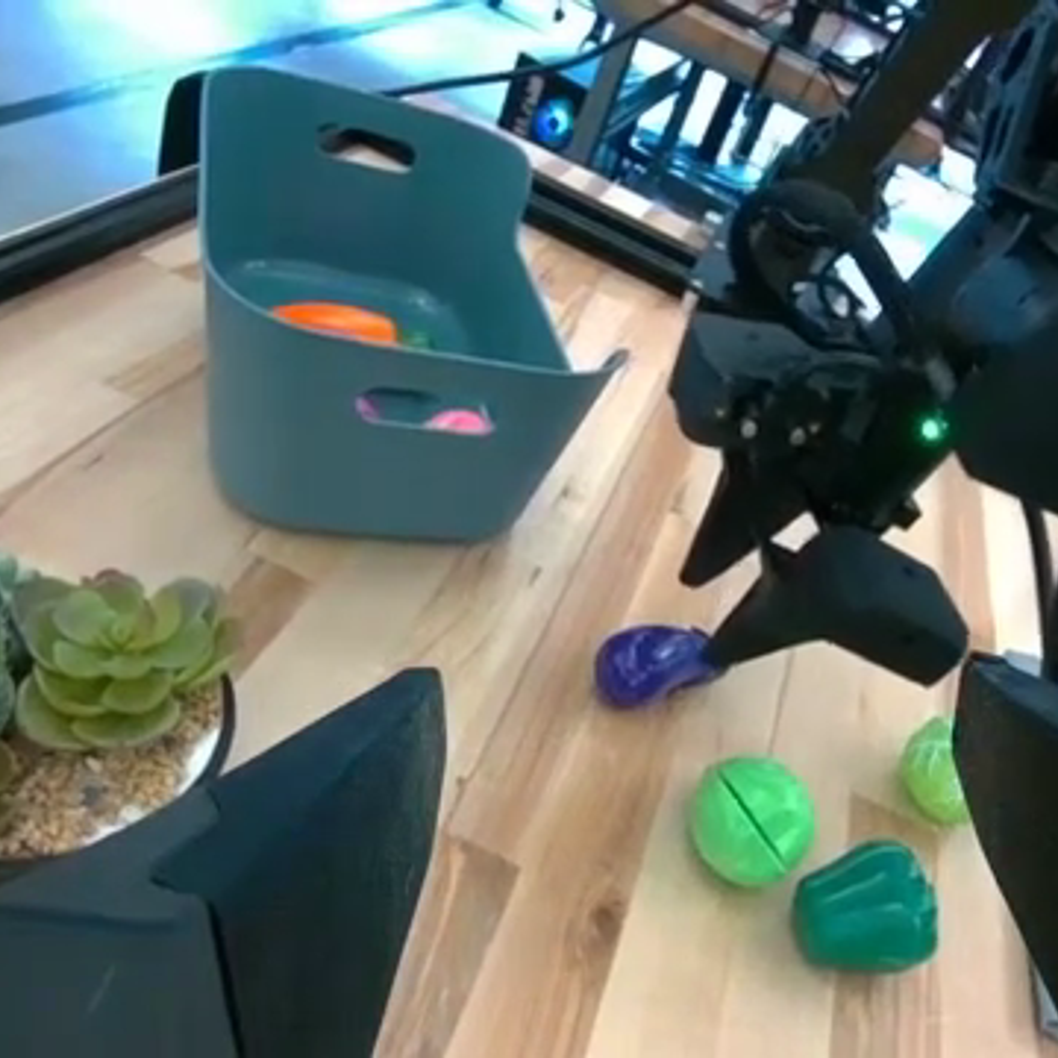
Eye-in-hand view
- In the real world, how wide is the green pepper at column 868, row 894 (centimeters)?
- 5.3 centimeters
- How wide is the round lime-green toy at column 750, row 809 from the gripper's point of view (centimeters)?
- 4.9 centimeters
